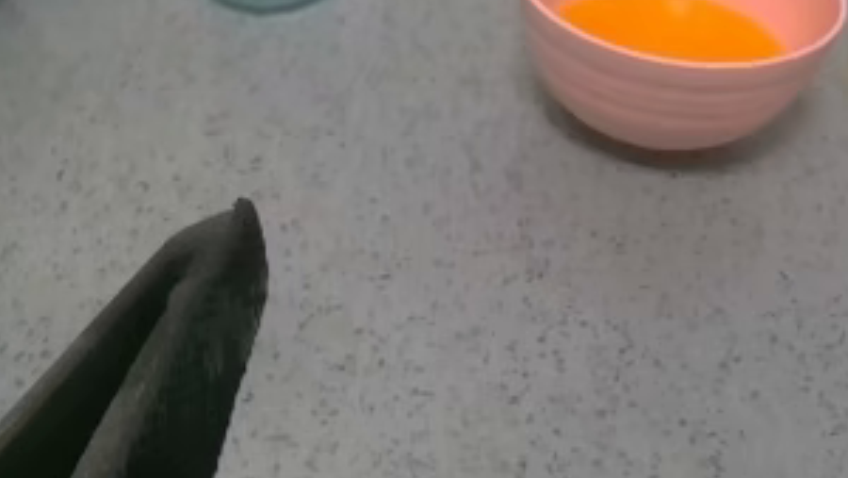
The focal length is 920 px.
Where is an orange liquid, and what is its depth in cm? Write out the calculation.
Location: (668, 24)
Edges: (568, 3), (782, 46)
Span in the image = √((782 − 568)² + (46 − 3)²) = 218 px
Real span ≈ 10.5 cm
Depth = focal length × real span ÷ span in the image = 920 × 10.5 ÷ 218 = 44.3 cm
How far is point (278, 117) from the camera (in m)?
0.434
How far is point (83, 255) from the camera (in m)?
0.363
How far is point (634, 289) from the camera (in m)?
0.367
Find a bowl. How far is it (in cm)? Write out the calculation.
Location: (668, 103)
Edges: (527, 26), (840, 26)
Span in the image = 840 − 527 = 313 px
Real span ≈ 13.6 cm
Depth = focal length × real span ÷ span in the image = 920 × 13.6 ÷ 313 = 40.0 cm
